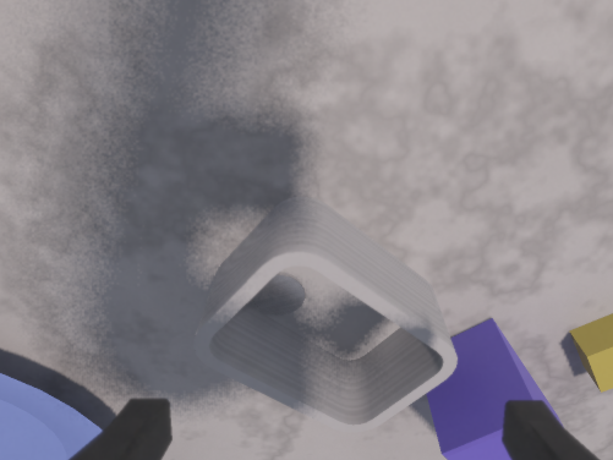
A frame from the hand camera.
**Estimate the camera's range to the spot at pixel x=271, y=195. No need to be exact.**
I'd estimate 7 inches.

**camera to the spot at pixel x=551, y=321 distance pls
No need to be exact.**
Depth: 8 inches.

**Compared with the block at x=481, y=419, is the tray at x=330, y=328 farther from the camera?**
Yes

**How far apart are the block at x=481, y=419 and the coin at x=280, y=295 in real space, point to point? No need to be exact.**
4 inches or so.

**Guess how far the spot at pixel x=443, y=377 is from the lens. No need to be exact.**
It's roughly 7 inches from the lens.

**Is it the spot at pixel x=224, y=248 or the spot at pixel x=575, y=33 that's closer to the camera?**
Going with the spot at pixel x=575, y=33.

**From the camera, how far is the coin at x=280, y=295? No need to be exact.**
Roughly 7 inches.

